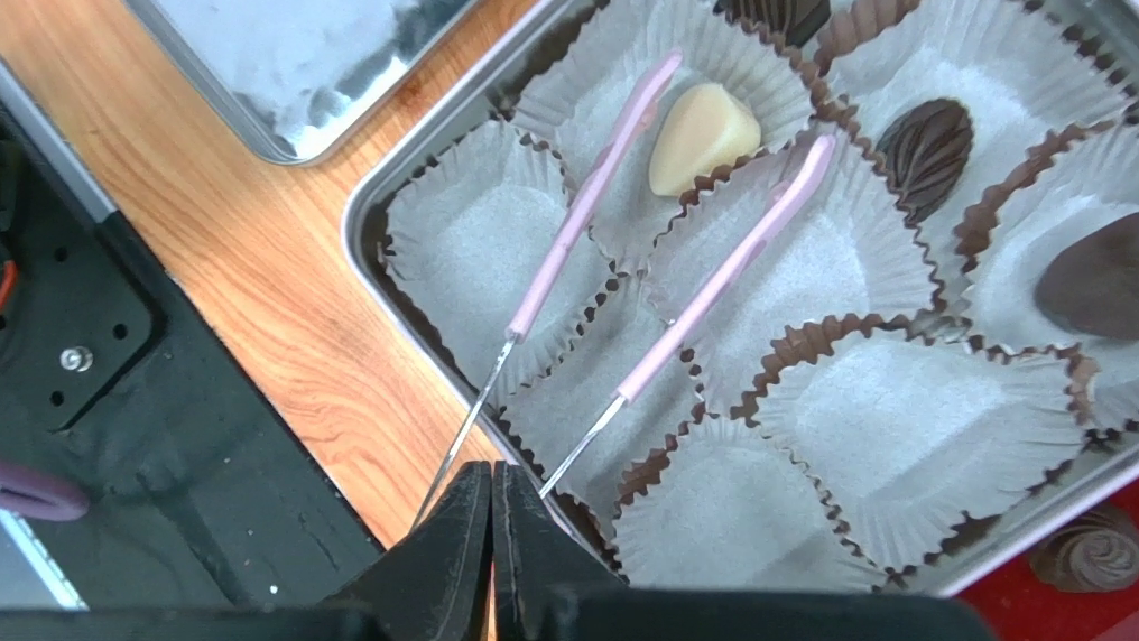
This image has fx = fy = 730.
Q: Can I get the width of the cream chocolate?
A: 23 mm.
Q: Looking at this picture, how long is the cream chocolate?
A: 32 mm.
